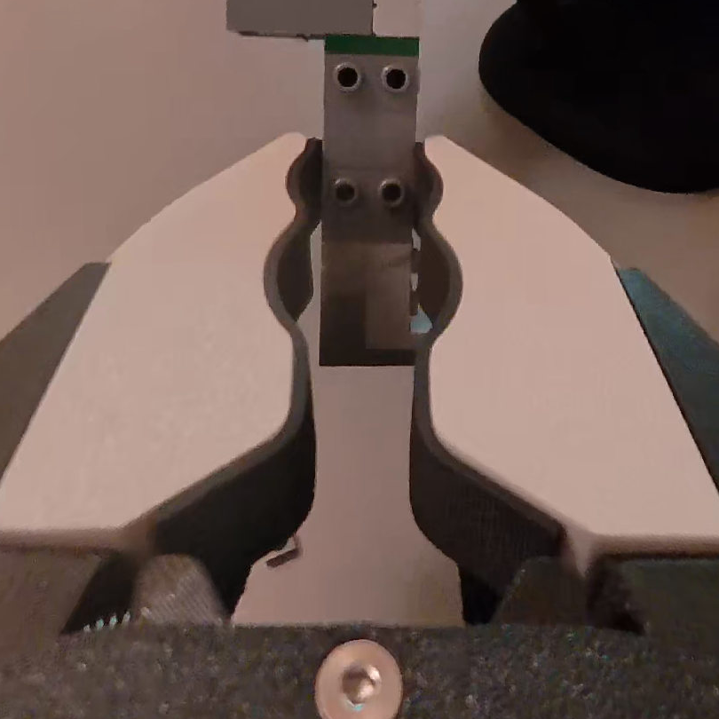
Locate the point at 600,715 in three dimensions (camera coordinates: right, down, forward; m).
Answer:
(0.016, 0.022, 0.054)

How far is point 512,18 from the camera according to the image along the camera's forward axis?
0.28 meters

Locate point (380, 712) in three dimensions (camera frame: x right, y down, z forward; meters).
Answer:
(0.002, 0.023, 0.058)

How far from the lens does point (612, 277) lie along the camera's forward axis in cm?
9.2

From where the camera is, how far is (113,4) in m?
0.34

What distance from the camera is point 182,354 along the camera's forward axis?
0.08 meters

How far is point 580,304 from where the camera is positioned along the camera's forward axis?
89 millimetres

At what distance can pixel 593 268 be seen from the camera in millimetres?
94

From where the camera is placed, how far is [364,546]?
0.19m

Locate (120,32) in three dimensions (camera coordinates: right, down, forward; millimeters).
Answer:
(-116, -160, 322)

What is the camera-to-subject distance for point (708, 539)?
68mm

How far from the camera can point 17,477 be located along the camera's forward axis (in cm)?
7.1
